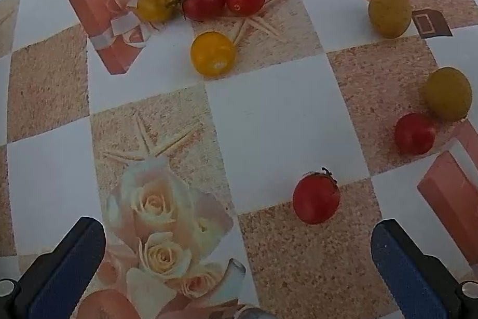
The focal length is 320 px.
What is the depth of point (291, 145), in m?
0.144
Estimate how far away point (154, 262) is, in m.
0.132
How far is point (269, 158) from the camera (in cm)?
14.4
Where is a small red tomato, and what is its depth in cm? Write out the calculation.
Position in the image: (315, 200)
Edges: (294, 211), (337, 184)
Apparent size = sqrt((337 - 294)^2 + (211 - 184)^2) = 51 px
Real size: about 2.1 cm
Depth = focal length * real size / apparent size = 320 * 2.1 / 51 = 13.2 cm
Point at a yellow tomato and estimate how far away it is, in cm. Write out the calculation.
Position in the image: (211, 50)
Edges: (212, 31), (212, 77)
Apparent size = 77 - 31 = 46 px
Real size: about 2.2 cm
Depth = focal length * real size / apparent size = 320 * 2.2 / 46 = 15.3 cm
